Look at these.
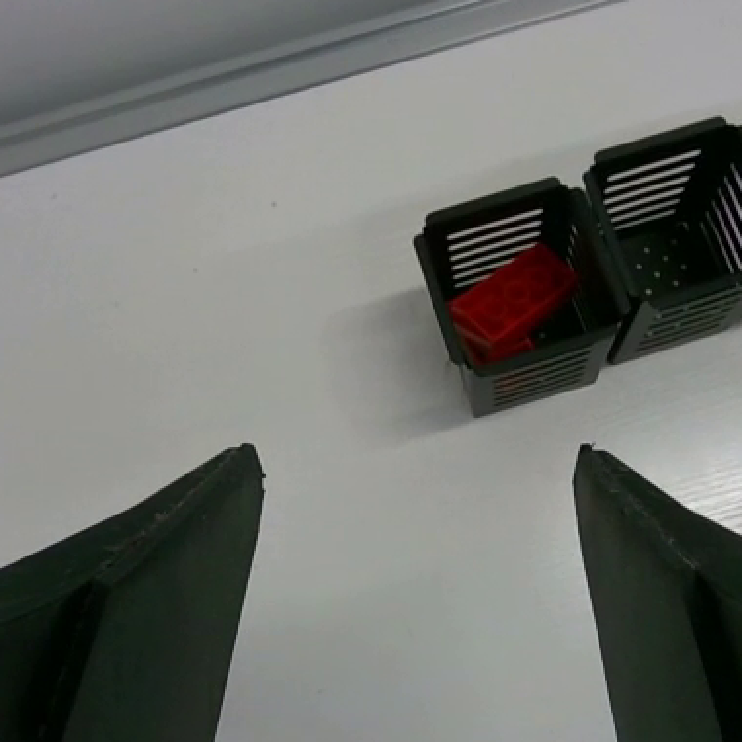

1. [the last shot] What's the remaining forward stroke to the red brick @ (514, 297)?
About 8.1 inches along the axis.
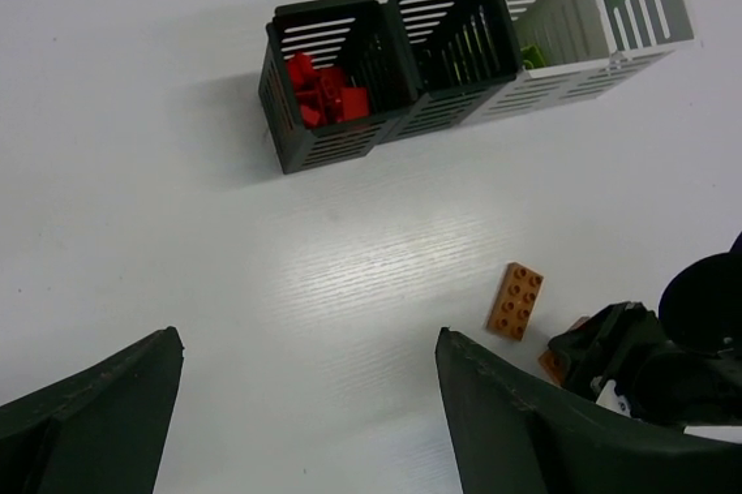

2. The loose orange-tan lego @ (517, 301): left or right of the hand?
That's right.
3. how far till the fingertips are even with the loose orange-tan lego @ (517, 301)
Close to 7.5 inches.
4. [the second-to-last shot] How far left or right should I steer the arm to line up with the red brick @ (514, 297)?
It comes to 1.7 inches right.
